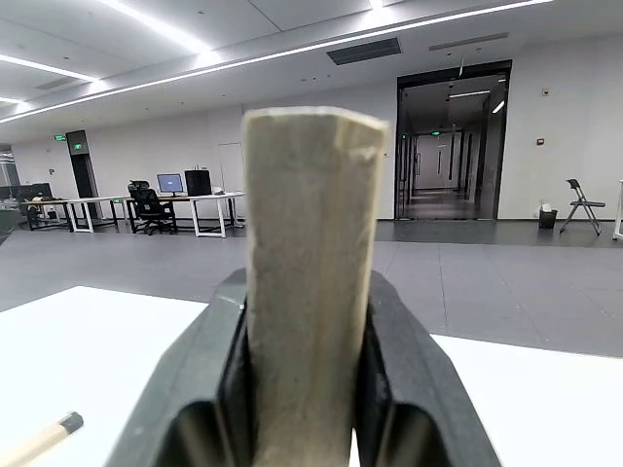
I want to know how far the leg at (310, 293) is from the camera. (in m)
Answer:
about 0.060 m
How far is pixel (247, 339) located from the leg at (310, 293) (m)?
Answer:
about 0.018 m
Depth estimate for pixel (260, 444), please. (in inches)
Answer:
about 2.7 in
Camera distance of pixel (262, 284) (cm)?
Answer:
about 6.2 cm
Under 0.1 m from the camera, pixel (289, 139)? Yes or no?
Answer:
yes
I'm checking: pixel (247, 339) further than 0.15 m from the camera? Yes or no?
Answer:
no
